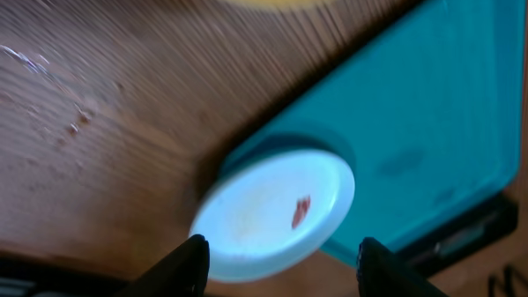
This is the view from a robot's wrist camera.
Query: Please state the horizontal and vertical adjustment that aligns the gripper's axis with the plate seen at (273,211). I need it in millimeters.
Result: 11 to the left, then 132 down
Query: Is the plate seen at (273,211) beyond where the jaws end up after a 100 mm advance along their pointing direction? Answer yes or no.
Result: Yes.
